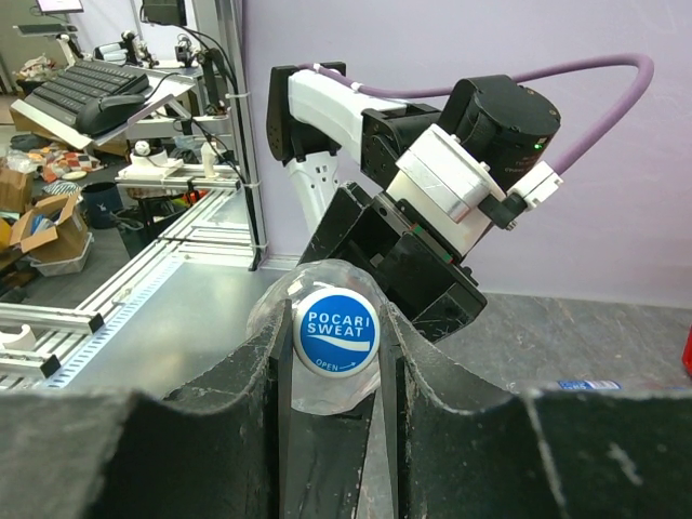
camera to the surface at x=616, y=258 distance pls
Roughly is fine.
~32 inches
camera to the cap seen at x=336, y=329 distance pls
Roughly is fine.
~5 inches
camera to the surface at x=508, y=16 distance pls
Roughly is fine.
~26 inches
camera to the surface at x=293, y=88 distance pls
Roughly is fine.
~19 inches
camera to the surface at x=639, y=297 distance pls
Roughly is fine.
~31 inches
